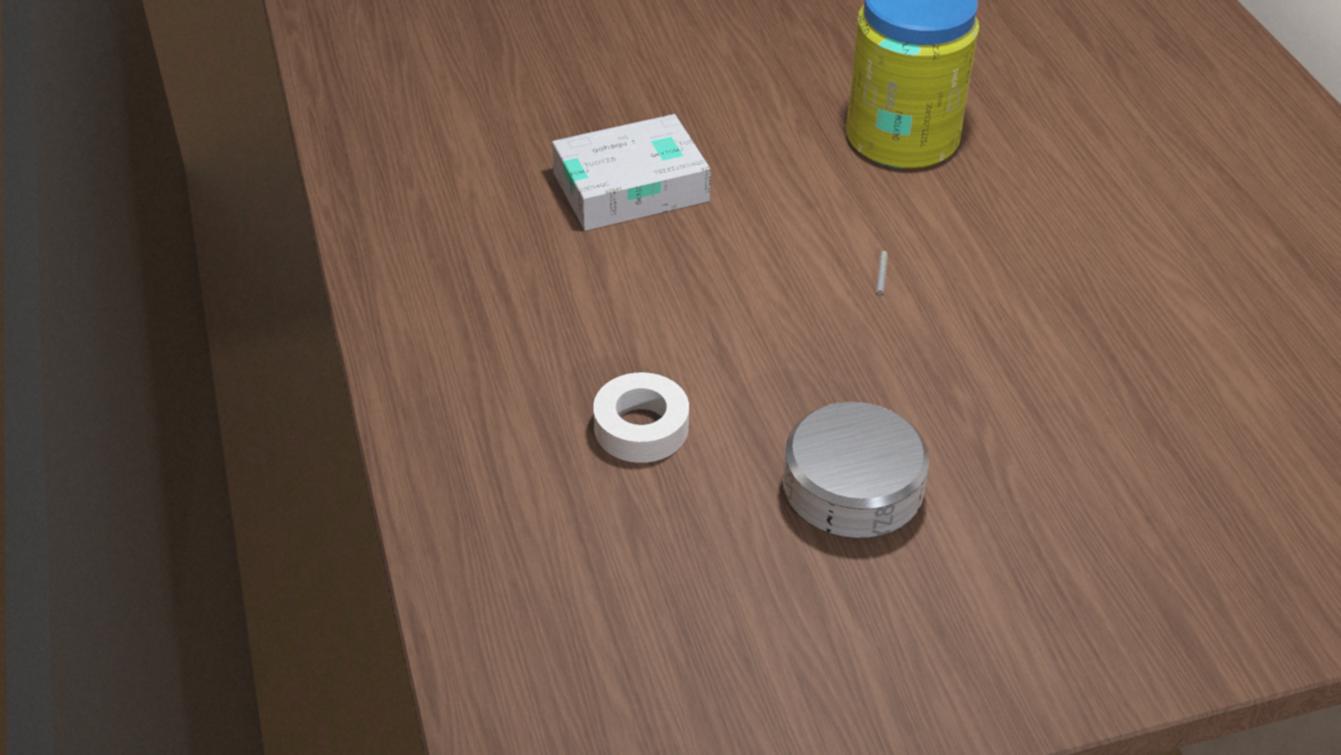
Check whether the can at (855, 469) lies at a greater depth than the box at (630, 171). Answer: No.
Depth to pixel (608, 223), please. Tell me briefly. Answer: The camera sees pixel (608, 223) at a depth of 45.1 inches.
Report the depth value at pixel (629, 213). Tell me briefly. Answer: The depth of pixel (629, 213) is 45.2 inches.
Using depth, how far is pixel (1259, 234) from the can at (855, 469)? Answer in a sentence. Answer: In the real scene, pixel (1259, 234) and the can at (855, 469) are separated by 16.0 inches, point to point.
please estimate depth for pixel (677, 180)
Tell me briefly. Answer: The image puts pixel (677, 180) at a depth of 45.0 inches.
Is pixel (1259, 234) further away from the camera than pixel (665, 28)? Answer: No.
